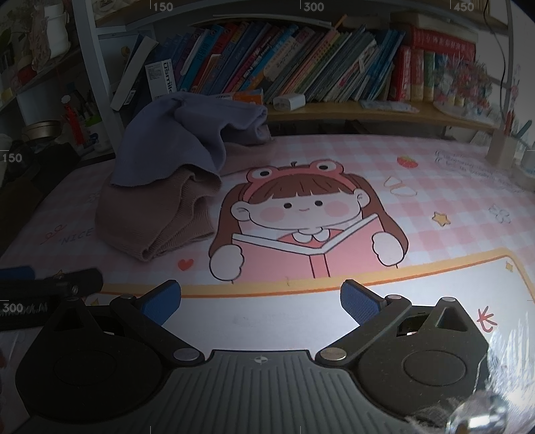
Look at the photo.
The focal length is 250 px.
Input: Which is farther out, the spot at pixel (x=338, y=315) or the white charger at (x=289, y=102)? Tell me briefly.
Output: The white charger at (x=289, y=102) is the more distant one.
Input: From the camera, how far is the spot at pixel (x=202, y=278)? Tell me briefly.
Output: About 22.7 cm.
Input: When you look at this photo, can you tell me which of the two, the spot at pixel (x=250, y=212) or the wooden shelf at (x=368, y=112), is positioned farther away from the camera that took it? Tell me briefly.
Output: The wooden shelf at (x=368, y=112).
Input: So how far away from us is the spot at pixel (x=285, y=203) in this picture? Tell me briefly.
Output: Looks like 29.7 cm.
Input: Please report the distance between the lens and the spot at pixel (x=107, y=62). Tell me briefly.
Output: Approximately 41.5 cm.
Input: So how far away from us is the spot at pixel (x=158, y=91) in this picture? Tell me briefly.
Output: Maybe 43.0 cm.
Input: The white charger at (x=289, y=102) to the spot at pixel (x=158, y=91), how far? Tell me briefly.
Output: Around 26.6 cm.
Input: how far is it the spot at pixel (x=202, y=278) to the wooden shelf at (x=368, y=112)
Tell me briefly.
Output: They're about 43.4 cm apart.
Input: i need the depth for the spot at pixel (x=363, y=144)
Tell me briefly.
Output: Looks like 39.9 cm.
